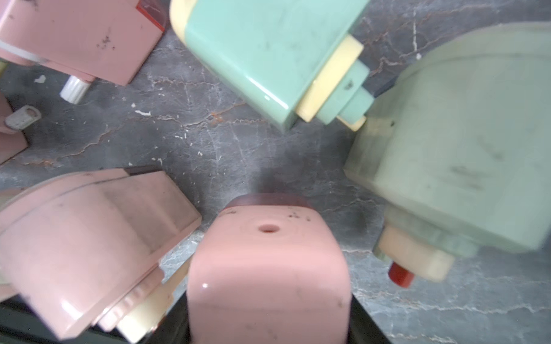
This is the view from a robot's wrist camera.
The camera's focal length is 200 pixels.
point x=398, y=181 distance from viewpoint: 78 mm
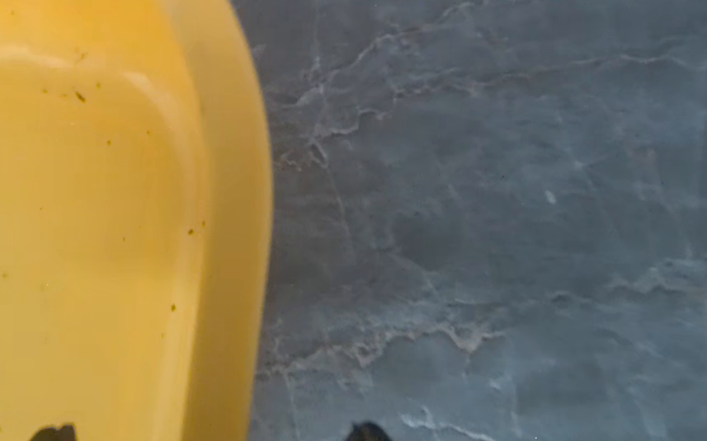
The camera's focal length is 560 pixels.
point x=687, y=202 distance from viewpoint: 140 mm
